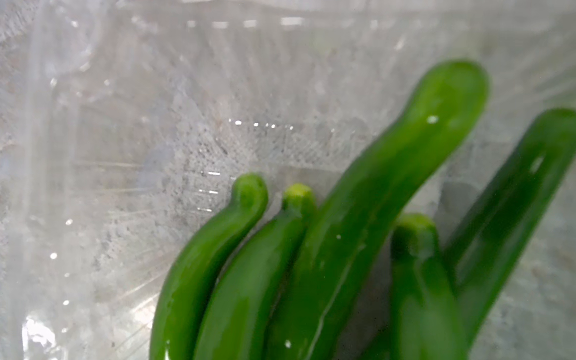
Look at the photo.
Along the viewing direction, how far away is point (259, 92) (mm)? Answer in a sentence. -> I'd say 112mm.
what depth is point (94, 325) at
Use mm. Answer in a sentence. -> The depth is 118mm.
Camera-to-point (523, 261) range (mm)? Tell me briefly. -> 108mm.
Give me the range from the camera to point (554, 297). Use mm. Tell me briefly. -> Around 107mm.
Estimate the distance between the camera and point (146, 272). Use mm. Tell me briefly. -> Close to 116mm.
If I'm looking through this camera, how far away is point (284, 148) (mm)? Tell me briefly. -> 112mm from the camera.
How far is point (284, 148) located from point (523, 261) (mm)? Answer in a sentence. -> The distance is about 76mm.
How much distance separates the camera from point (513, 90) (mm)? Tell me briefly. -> Depth: 107mm.
